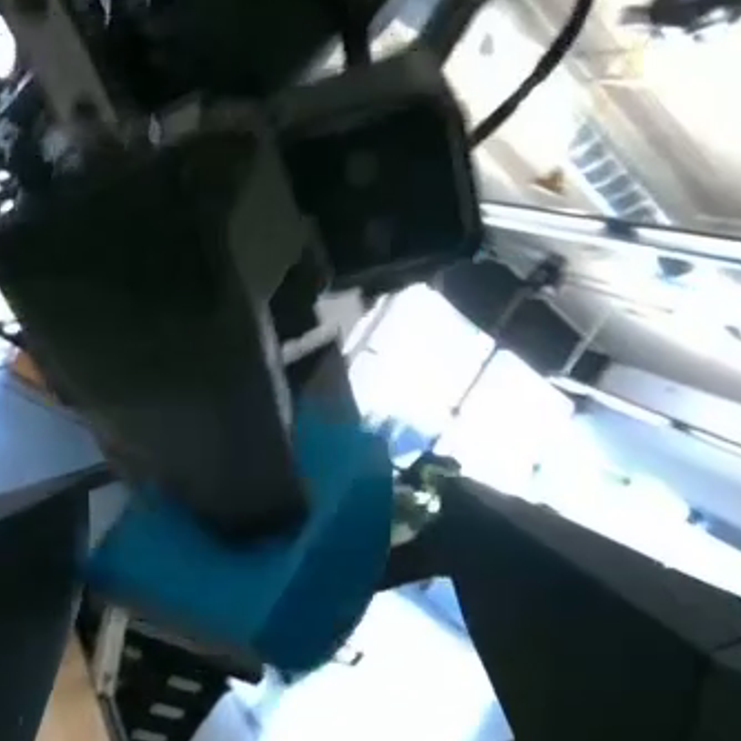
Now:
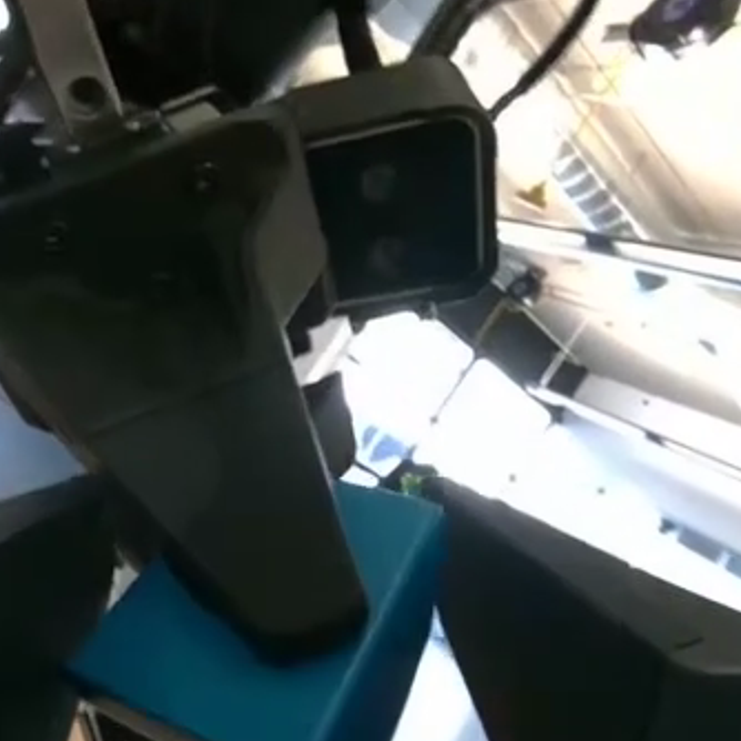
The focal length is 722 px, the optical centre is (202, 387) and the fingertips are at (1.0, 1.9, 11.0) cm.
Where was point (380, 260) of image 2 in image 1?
[373, 239]
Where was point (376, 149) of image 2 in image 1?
[356, 138]
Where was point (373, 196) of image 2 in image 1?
[358, 181]
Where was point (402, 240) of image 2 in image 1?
[390, 220]
